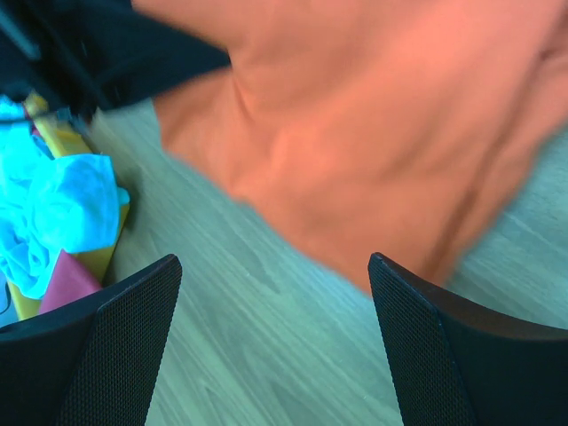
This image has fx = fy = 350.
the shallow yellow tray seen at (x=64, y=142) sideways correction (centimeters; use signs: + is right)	-28.9
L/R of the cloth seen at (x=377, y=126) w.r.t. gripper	right
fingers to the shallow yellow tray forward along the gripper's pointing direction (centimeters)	29.2
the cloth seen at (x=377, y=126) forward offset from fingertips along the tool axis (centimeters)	7.9
